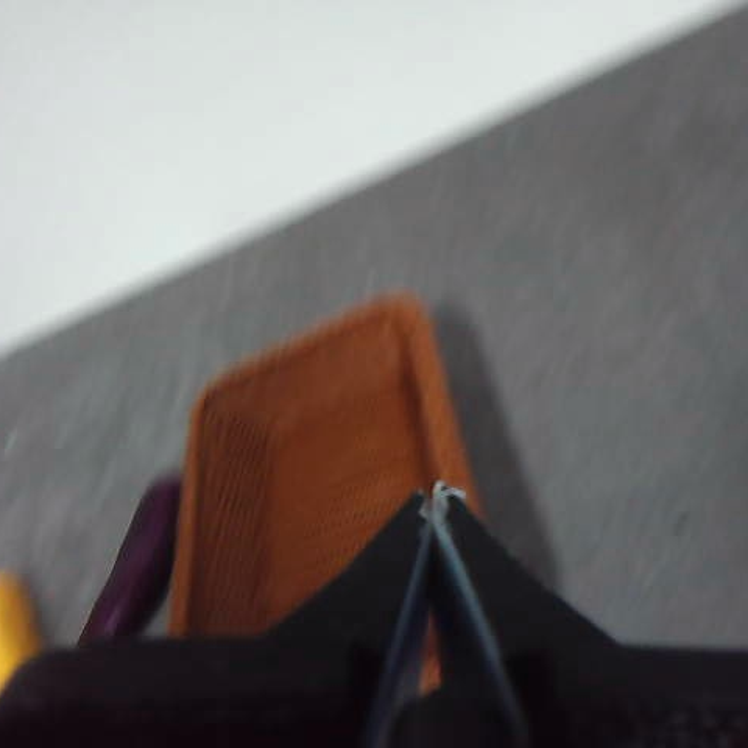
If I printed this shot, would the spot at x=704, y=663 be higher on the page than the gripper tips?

No.

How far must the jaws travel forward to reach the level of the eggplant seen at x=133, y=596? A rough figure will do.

Approx. 27 cm.

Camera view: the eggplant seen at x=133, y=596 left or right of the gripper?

Left.

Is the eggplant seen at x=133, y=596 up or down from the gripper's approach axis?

Down.

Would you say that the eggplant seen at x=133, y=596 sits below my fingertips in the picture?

Yes.

